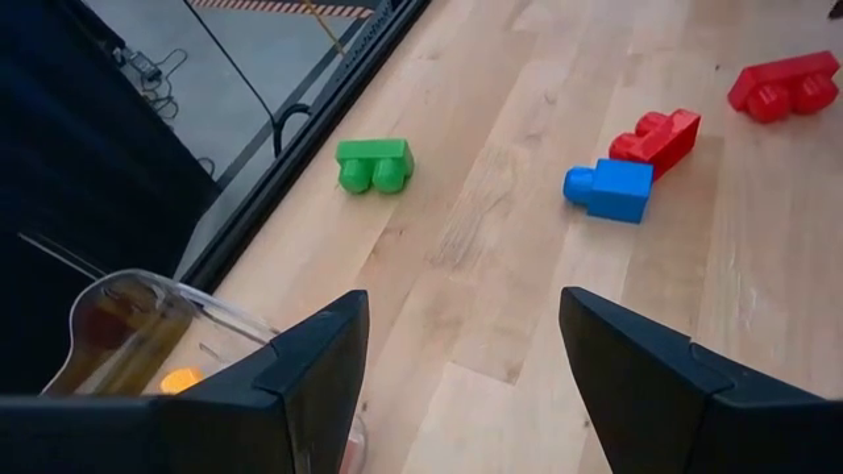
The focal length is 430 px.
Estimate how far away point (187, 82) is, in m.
2.35
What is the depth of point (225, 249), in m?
0.36
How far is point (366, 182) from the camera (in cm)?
38.1
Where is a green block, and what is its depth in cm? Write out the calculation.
Pixel: (376, 159)
Endpoints: (340, 165), (412, 165)
Size in pixels = 412 - 340 = 72 px
Physical size ~ 6.4 cm
Distance = focal length * physical size / size in pixels = 430 * 6.4 / 72 = 38.2 cm
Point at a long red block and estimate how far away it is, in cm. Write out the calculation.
Pixel: (788, 84)
Endpoints: (779, 61), (789, 112)
Size in pixels = sqrt((789 - 779)**2 + (112 - 61)**2) = 52 px
Physical size ~ 4.1 cm
Distance = focal length * physical size / size in pixels = 430 * 4.1 / 52 = 33.9 cm
